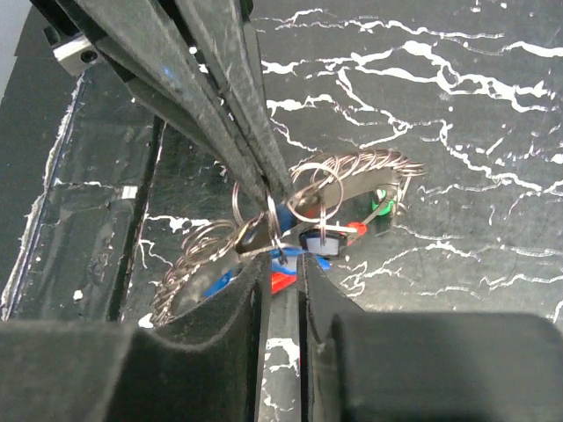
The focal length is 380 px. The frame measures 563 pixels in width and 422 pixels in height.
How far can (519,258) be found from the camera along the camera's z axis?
0.23 meters

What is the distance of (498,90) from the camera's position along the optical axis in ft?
0.90

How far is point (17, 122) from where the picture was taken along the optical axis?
292 mm

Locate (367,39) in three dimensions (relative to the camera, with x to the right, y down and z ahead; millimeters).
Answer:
(68, -135, 297)

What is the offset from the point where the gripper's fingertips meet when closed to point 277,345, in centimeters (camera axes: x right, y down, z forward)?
(-0.3, 6.2, 8.0)

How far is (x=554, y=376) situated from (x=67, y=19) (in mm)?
169

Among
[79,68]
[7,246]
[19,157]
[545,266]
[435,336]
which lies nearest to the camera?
[435,336]

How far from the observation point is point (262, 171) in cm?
12.3

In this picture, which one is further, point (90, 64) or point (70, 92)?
point (70, 92)

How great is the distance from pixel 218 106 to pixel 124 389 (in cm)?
8.6

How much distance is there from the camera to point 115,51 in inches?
5.05

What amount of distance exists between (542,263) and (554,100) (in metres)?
0.13

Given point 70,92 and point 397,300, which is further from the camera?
point 70,92

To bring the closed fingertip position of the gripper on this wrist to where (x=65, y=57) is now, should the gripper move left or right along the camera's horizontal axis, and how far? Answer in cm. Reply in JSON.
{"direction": "left", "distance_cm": 8.0}

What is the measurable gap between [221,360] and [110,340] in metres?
0.04

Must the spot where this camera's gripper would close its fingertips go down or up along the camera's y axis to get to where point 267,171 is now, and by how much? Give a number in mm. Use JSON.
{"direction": "up", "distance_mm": 31}

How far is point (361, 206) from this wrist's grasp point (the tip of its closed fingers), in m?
0.11

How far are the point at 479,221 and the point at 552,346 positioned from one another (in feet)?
0.79

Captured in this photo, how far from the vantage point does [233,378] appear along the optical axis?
8.4 cm

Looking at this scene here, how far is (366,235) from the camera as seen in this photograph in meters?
0.25

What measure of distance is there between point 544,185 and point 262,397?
230mm

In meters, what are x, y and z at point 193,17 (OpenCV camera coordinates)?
(-0.023, -0.050, 0.099)

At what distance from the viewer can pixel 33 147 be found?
0.933ft

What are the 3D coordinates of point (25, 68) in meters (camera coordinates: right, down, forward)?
(-0.200, -0.112, 0.309)

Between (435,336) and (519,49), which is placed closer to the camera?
(435,336)

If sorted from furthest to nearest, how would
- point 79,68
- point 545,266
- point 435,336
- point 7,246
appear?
1. point 7,246
2. point 545,266
3. point 79,68
4. point 435,336

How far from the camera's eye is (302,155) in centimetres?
26.9
